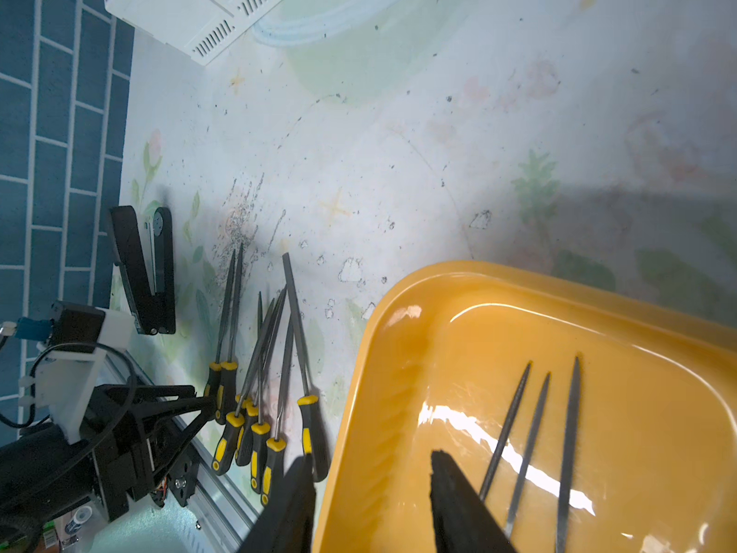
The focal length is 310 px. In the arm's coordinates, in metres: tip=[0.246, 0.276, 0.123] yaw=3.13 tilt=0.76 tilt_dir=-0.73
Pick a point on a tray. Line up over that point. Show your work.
Tray: pixel (689, 472)
Where the gripper would land: (474, 383)
Offset right in the image ≈ 0.090 m
Offset up in the image ≈ -0.021 m
Image right, in the arm's axes = (cos(yaw), sin(yaw)) = (cos(3.13), sin(3.13)) = (-1.000, 0.012)
Image up, in the arm's axes = (-sin(yaw), cos(yaw)) = (-0.012, -1.000)
Move = offset right × image right + offset up × image up = 0.090 × (-1.000, 0.012) + (-0.021) × (-0.012, -1.000) = (-0.090, 0.022) m
Goal = tip + move = (0.246, 0.276) + (-0.090, 0.022) = (0.156, 0.298) m
Length of the move = √((-0.090)² + 0.022²) = 0.093 m
Lined up before moving (within 0.02 m)? 0.093 ≥ 0.02, so no
